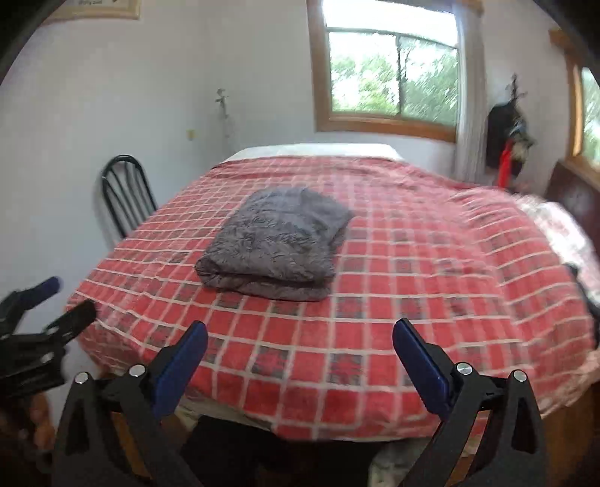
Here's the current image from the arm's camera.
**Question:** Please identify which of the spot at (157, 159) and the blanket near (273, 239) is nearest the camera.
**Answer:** Should be the blanket near (273, 239).

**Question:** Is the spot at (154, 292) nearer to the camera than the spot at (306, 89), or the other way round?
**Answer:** The spot at (154, 292), it seems.

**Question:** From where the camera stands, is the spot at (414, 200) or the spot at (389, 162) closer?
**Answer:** The spot at (414, 200) sits closer.

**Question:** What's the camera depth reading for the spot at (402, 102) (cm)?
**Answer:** The depth is 172.2 centimetres.

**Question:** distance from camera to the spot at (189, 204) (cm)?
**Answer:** About 71.7 centimetres from the camera.

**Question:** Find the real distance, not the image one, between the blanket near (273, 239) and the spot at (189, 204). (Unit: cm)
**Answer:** Approximately 55.1 centimetres.

